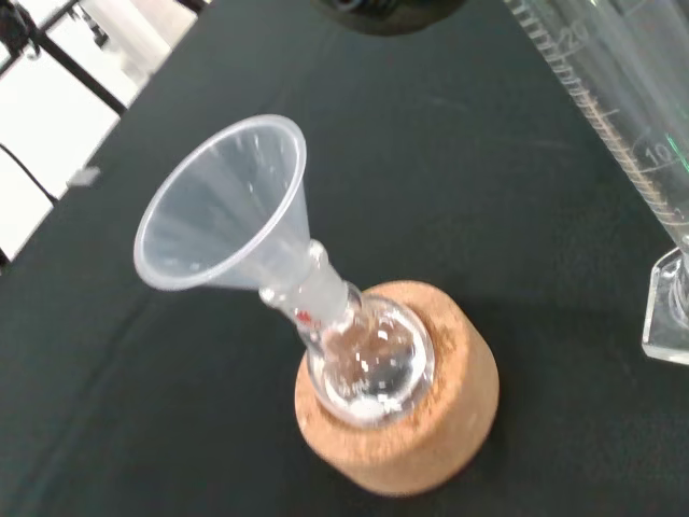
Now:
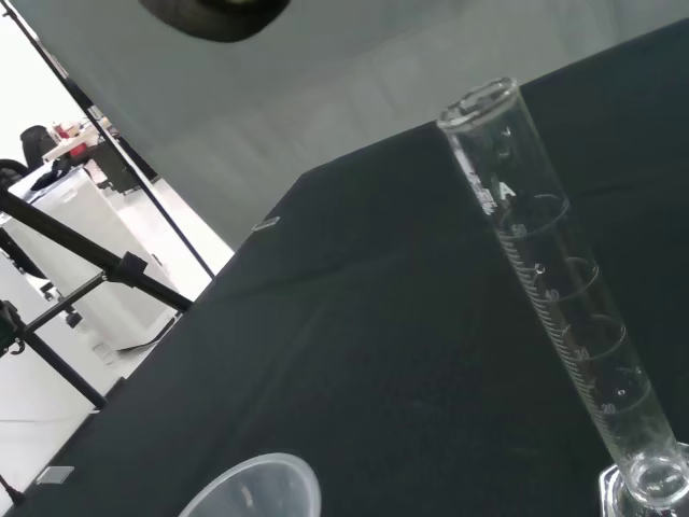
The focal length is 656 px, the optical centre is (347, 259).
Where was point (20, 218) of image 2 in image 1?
out of view
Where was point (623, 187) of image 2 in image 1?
out of view
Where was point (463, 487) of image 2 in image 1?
[479, 180]
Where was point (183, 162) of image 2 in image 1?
out of view
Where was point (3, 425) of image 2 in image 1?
[46, 144]
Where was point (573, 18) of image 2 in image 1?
out of view
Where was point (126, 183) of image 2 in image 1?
out of view
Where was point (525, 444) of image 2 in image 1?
[551, 136]
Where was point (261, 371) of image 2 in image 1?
[278, 73]
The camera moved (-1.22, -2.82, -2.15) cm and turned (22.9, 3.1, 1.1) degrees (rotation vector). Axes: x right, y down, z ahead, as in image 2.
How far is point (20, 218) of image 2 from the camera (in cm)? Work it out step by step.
Match in image 1: out of view, so can't triangulate
Depth ≈ 77.6 cm
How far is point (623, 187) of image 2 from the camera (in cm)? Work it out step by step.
Match in image 1: out of view, so can't triangulate
Depth ≈ 51.6 cm
